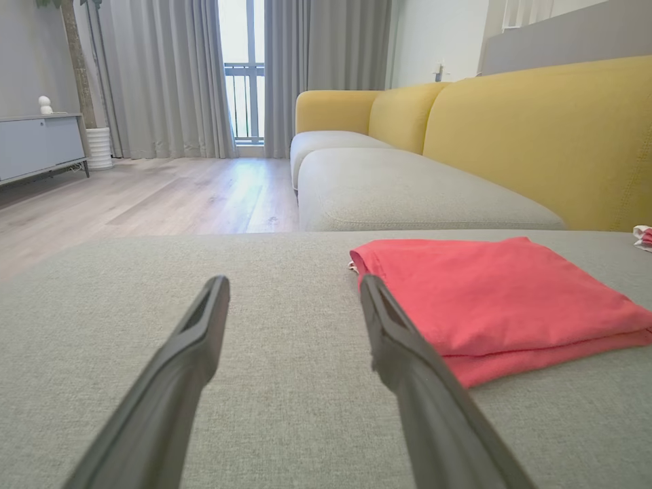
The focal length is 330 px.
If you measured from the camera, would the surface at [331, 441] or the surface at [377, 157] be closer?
the surface at [331, 441]
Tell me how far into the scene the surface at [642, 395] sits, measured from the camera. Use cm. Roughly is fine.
23 cm
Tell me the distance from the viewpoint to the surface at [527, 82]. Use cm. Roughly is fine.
101 cm
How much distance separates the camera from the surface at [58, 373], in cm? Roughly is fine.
21 cm
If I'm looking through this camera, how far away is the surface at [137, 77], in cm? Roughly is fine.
330 cm
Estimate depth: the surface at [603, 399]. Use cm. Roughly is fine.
23 cm
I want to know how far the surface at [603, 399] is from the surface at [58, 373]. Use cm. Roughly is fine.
38 cm
